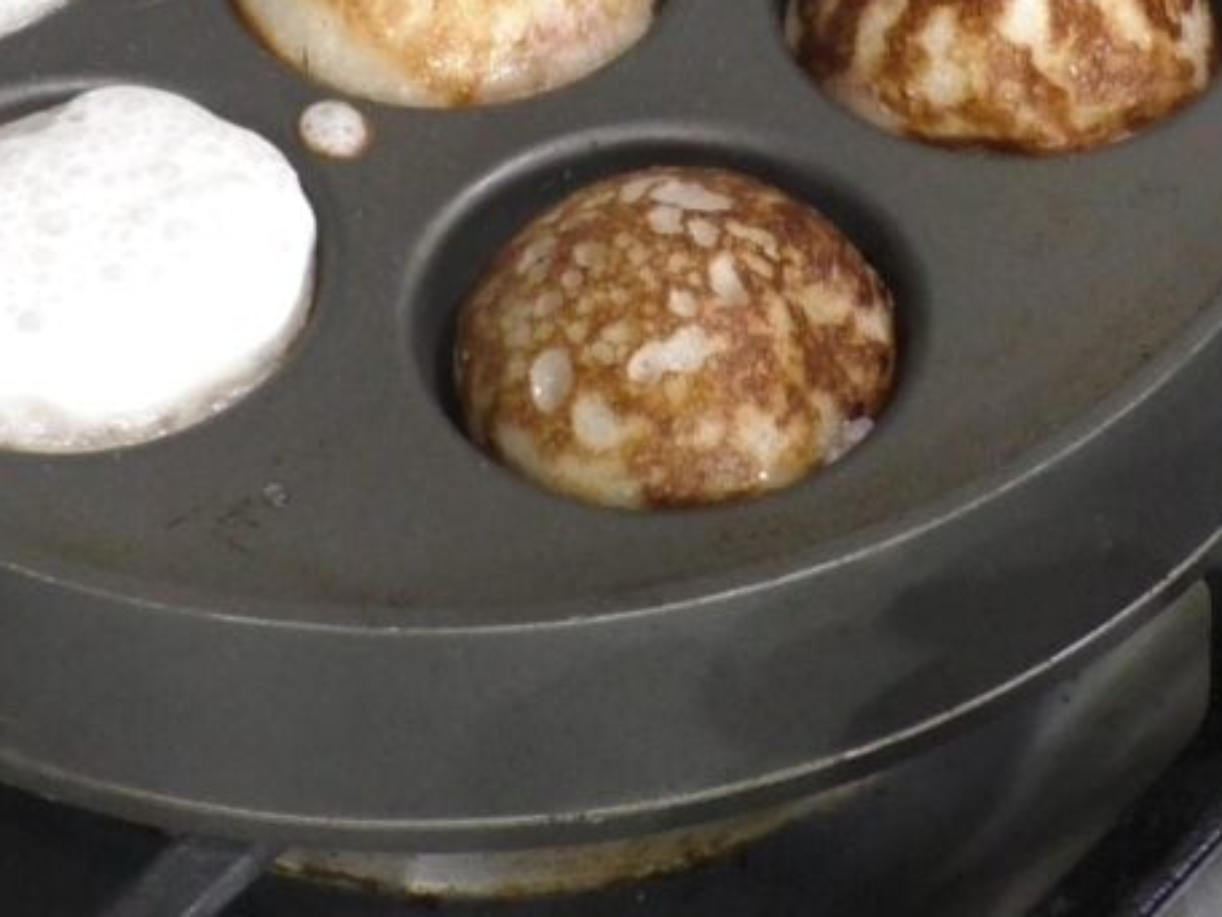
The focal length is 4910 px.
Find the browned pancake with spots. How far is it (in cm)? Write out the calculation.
Pixel: (673, 344)
Edge pixels: (459, 360), (893, 323)
Apparent size = √((893 - 459)² + (360 - 323)²) = 436 px
Real size ≈ 4.8 cm
Depth = focal length × real size / apparent size = 4910 × 4.8 / 436 = 54.1 cm
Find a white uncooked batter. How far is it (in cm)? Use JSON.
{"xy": [81, 274], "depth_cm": 55.0}
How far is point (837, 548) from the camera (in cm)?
51.2
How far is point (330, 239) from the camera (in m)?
0.56
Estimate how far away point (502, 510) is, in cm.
52.7
